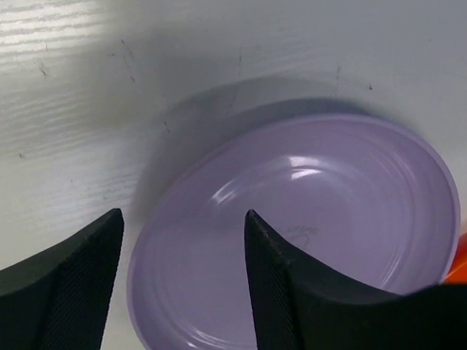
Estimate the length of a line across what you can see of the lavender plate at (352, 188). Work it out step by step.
Actual span ≈ 19.4 cm
Edge pixels: (138, 332), (433, 150)
Apparent span = sqrt((433 - 138)^2 + (332 - 150)^2) = 347 px
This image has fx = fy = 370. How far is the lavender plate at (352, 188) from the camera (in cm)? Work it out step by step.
Depth = focal length * actual span / apparent span = 370 * 19.4 / 347 = 20.7 cm
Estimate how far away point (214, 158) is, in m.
0.184
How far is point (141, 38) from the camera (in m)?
0.170
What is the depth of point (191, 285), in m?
0.227
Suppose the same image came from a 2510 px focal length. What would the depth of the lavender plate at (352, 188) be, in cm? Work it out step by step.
Depth = focal length * actual span / apparent span = 2510 * 19.4 / 347 = 140.3 cm
